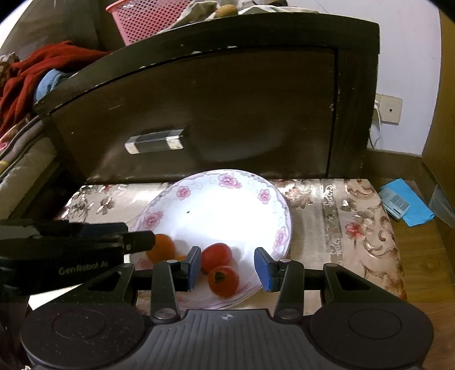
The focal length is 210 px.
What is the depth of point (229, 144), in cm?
25.8
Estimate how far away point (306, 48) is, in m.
0.154
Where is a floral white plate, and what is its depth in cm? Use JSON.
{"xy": [236, 208], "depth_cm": 26.1}
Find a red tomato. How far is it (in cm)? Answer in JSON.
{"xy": [223, 279], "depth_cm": 16.7}
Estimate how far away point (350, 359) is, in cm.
3.4
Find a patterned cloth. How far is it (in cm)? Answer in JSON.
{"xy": [340, 219], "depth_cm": 22.6}
